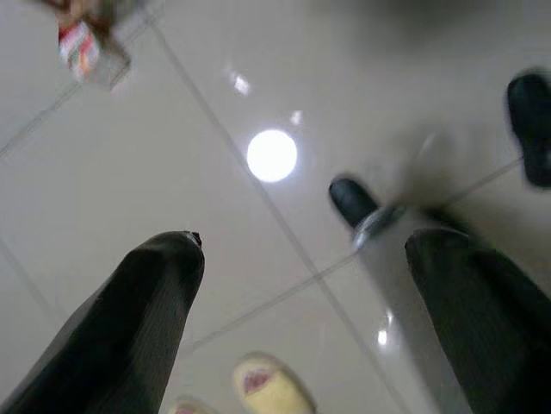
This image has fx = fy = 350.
The spot at pixel (289, 308) is at a depth of six hundred ninety-eight millimetres.
The spot at pixel (139, 276) is at a depth of seventy millimetres.
The spot at pixel (182, 252) is at a depth of eighty-five millimetres.
The spot at pixel (529, 300) is at a depth of sixty-four millimetres.
